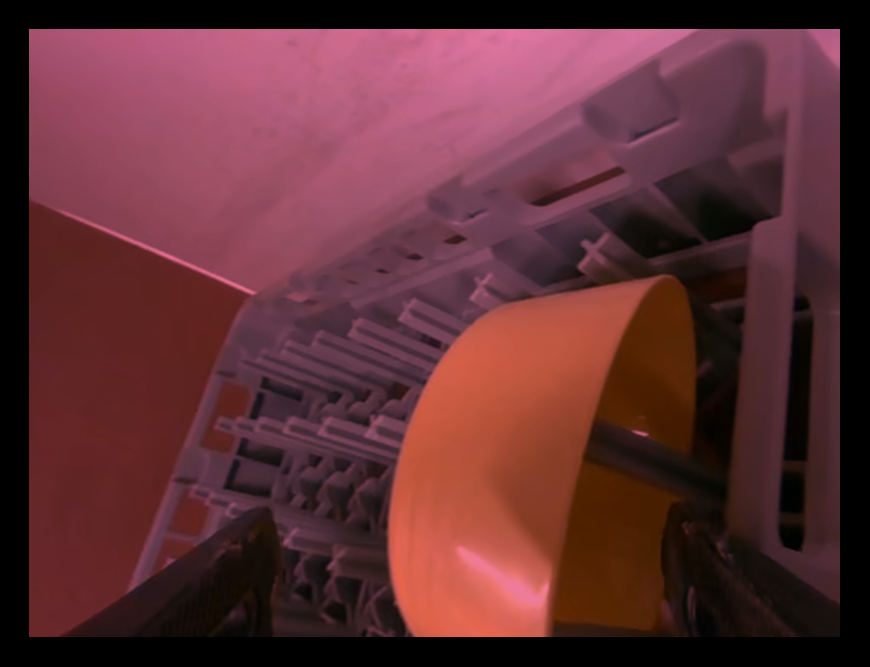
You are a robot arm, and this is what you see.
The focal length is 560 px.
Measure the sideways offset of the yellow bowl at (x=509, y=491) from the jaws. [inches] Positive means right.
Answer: 0.3
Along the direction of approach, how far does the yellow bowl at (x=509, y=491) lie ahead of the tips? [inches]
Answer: 0.7
